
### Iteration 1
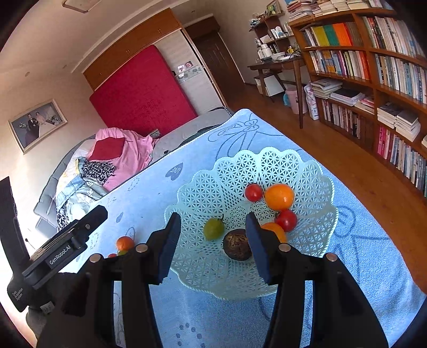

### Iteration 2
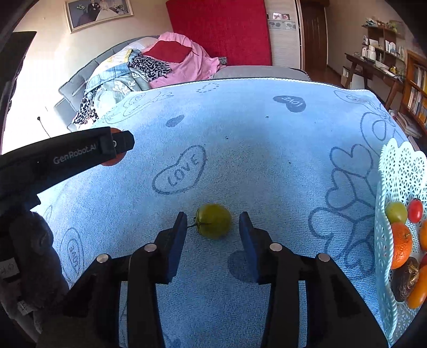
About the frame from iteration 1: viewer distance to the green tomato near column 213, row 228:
21.4 cm
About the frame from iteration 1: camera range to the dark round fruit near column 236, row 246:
17.5 cm
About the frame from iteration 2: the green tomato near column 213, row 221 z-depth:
12.3 cm
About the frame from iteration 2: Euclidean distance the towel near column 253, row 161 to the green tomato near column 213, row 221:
9.3 cm
